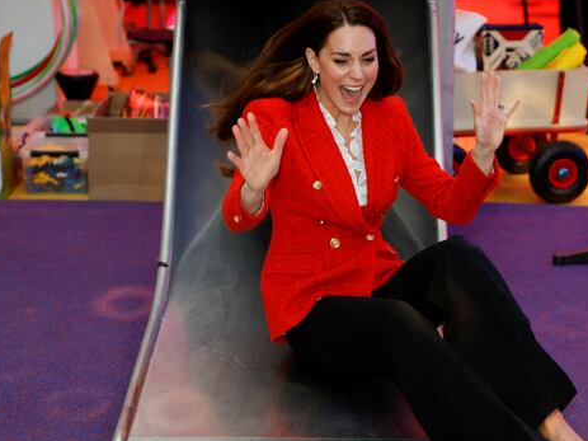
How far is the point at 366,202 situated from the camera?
2892 millimetres

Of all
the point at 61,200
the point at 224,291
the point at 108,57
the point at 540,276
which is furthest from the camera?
the point at 108,57

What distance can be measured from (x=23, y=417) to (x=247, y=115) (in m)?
0.88

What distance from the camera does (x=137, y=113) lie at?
194 inches

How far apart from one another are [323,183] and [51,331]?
103 centimetres

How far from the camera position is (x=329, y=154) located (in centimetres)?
287

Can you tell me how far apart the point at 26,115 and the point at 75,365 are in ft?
8.83

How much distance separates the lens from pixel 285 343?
3046mm

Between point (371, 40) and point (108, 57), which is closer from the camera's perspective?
point (371, 40)

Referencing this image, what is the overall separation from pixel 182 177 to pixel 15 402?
2.71 ft

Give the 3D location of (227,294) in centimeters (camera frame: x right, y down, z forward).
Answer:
(-17, 19, 331)

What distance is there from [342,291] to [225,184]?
3.11ft

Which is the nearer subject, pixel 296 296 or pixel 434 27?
pixel 296 296

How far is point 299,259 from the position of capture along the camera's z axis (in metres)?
2.85

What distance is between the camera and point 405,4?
3.79 m

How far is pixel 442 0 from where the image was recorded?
417 cm

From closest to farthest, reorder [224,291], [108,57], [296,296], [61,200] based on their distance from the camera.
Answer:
[296,296], [224,291], [61,200], [108,57]

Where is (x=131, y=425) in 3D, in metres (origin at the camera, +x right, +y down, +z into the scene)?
(-0.33, 0.42, 2.68)

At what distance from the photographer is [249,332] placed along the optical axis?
3.13 m

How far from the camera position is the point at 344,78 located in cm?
281

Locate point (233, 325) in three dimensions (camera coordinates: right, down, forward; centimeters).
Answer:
(-15, 26, 316)

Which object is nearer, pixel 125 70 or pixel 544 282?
pixel 544 282

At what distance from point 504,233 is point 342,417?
5.76 ft
